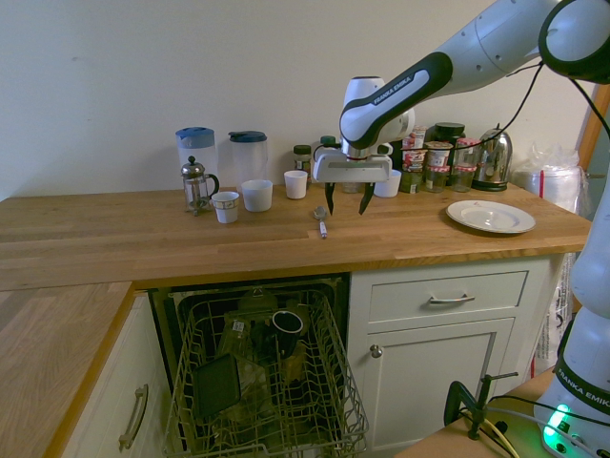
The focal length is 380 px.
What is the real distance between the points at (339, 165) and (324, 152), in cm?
5.1
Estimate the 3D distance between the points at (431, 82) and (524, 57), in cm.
13.9
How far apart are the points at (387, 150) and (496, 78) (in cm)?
32.0
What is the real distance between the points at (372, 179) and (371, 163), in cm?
4.4
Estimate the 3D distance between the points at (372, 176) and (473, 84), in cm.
36.2
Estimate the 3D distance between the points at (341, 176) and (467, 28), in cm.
42.6
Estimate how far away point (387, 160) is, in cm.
95.3
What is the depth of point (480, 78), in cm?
63.7
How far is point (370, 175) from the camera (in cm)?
97.3
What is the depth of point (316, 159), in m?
0.945
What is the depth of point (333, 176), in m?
0.958
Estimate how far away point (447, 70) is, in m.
0.634
